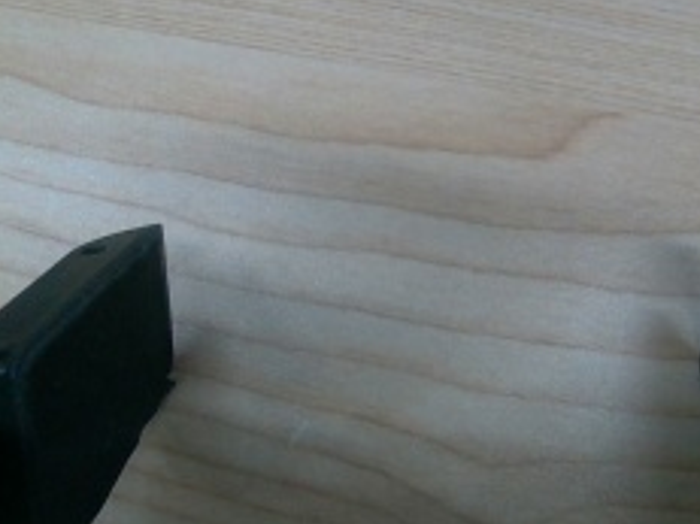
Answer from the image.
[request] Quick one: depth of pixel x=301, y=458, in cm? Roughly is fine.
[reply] 9
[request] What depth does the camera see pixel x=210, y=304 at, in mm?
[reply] 106
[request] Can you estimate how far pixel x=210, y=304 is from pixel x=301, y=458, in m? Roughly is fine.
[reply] 0.03
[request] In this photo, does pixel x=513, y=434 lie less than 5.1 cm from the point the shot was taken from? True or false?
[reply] False.
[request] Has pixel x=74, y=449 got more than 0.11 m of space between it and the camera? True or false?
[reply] False.
